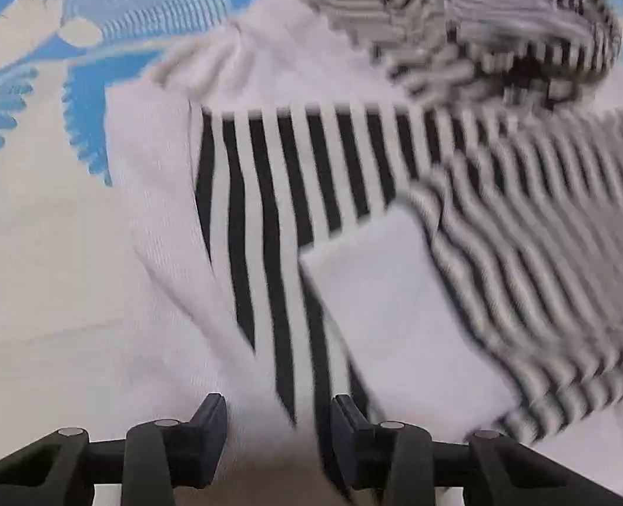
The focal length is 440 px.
Question: What's the range from the camera to the surface at x=304, y=67?
Answer: Roughly 0.25 metres.

Question: Quick one: depth of the surface at x=485, y=32?
Answer: Roughly 0.26 metres.

Question: Compute the depth of the surface at x=90, y=93 in camera coordinates.
Answer: Roughly 0.24 metres.

Question: please estimate depth for the surface at x=456, y=300
Answer: Roughly 0.19 metres.

Question: how far the surface at x=290, y=418 from the surface at x=456, y=300
Answer: Roughly 0.09 metres.

Question: Need depth of the surface at x=46, y=490 from the camera.
Answer: Roughly 0.06 metres.

Question: please estimate depth for the surface at x=513, y=7
Answer: Roughly 0.28 metres.

